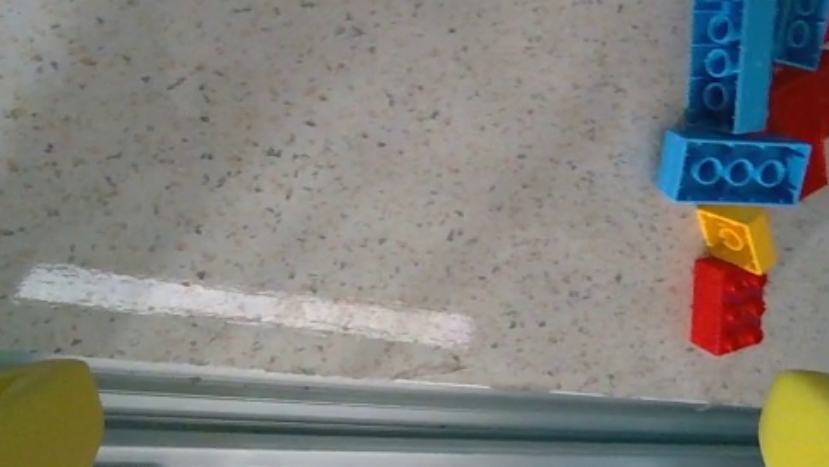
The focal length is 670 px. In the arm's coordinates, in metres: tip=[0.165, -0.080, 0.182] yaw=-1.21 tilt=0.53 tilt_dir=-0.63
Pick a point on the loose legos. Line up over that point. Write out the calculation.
Loose legos: pixel (761, 114)
Going straight down, the gripper lands at: (223, 169)
Error right in the image ~ 0.239 m
Error up in the image ~ 0.013 m
Image right, in the arm's axes = (cos(yaw), sin(yaw)) = (cos(-1.21), sin(-1.21)) = (0.353, -0.936)
Image up, in the arm's axes = (-sin(yaw), cos(yaw)) = (0.936, 0.353)
Move = error right * image right + error up * image up = 0.239 * (0.353, -0.936) + 0.013 * (0.936, 0.353) = (0.097, -0.219) m
Goal = tip + move = (0.165, -0.080) + (0.097, -0.219) = (0.262, -0.299) m
Length of the move = sqrt(0.097**2 + (-0.219)**2) = 0.240 m
Lined up before moving (within 0.02 m)? 0.240 >= 0.02, so no
